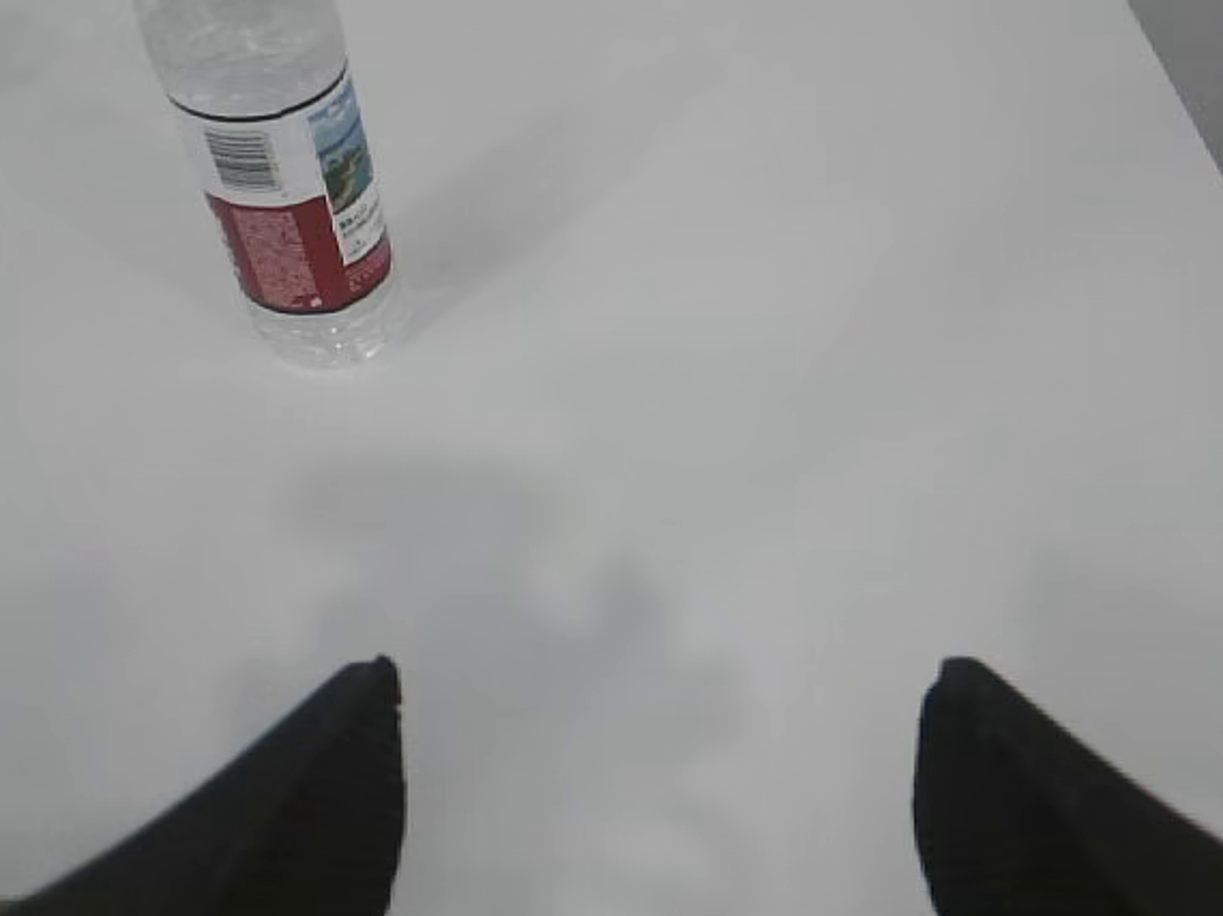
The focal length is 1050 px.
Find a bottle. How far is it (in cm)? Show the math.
Location: (252, 69)
Opposite edges: (207, 191), (368, 151)
Size in the image = √((368 - 207)² + (191 - 151)²) = 166 px
Real size ≈ 5.8 cm
Depth = focal length · real size / size in the image = 1050 · 5.8 / 166 = 36.7 cm
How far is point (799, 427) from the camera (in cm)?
43.7
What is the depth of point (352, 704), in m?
0.10
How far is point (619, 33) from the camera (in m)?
0.62
